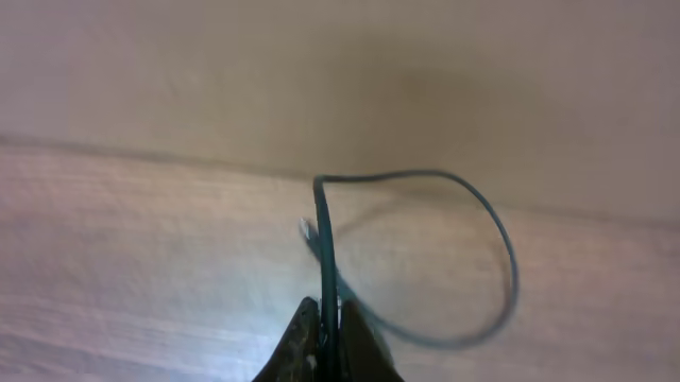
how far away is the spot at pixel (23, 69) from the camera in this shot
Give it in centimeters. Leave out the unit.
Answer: 22.9
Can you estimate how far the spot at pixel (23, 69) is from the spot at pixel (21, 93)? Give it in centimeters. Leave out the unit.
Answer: 3.0
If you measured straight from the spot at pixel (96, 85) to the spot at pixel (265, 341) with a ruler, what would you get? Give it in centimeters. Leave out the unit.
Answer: 21.6
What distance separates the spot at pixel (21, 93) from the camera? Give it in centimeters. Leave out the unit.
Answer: 24.9
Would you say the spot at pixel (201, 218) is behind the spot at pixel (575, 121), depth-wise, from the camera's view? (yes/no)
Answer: Yes
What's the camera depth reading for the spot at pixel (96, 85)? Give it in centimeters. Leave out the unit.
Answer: 23.5
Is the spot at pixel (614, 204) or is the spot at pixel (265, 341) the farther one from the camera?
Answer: spot at pixel (614, 204)
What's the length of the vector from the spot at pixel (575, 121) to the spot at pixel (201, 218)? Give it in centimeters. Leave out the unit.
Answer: 28.9
